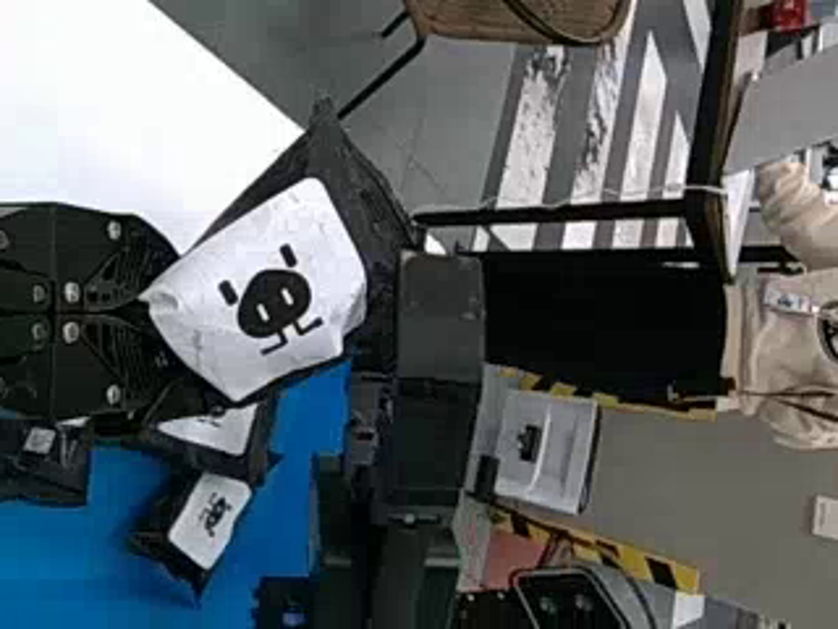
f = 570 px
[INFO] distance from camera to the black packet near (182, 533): 39.9 centimetres
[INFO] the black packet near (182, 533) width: 6.5 centimetres
